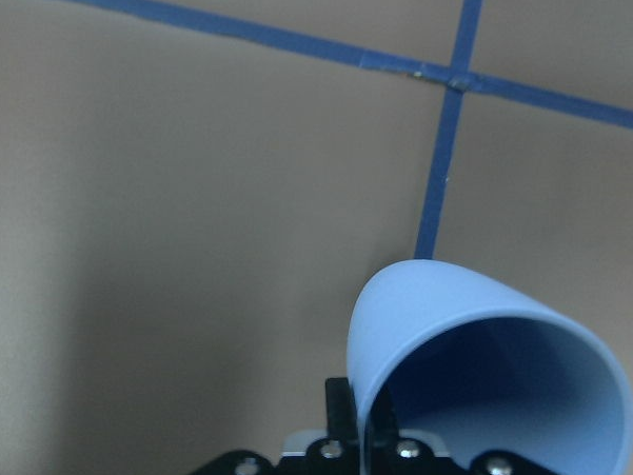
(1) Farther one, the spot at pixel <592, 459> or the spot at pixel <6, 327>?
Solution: The spot at pixel <6, 327>
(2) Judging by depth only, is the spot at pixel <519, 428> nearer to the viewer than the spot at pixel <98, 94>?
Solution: Yes
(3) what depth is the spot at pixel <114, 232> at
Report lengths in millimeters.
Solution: 229 millimetres
